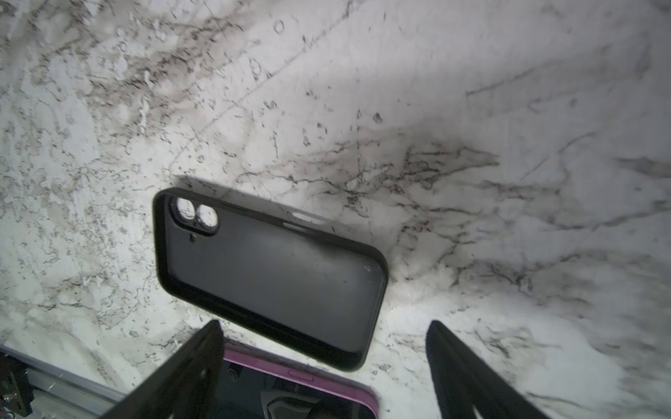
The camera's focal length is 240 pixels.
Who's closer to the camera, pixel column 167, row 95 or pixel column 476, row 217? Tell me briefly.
Pixel column 476, row 217, it seems.
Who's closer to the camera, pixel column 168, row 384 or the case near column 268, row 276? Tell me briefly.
Pixel column 168, row 384, it seems.
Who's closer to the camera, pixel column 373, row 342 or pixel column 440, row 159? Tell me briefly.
Pixel column 440, row 159, it seems.
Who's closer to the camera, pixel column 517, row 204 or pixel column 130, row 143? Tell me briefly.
Pixel column 517, row 204, it seems.
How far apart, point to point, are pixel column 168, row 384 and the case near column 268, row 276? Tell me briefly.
~8.6 centimetres
